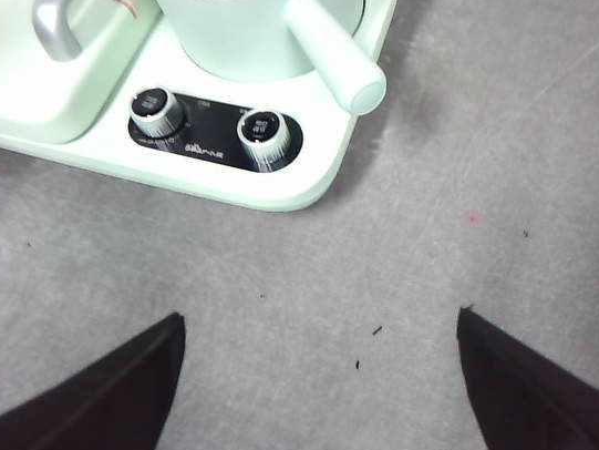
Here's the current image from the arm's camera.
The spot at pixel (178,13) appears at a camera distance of 33.0 cm.
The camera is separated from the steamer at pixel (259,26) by 31.8 cm.
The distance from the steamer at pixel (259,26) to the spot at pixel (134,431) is 27.5 cm.
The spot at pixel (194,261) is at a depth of 37.9 cm.
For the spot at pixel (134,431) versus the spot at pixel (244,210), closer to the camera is the spot at pixel (134,431).
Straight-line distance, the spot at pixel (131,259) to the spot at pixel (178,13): 18.2 cm.
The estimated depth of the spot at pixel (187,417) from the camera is 33.2 cm.
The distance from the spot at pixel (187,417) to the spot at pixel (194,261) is 10.8 cm.
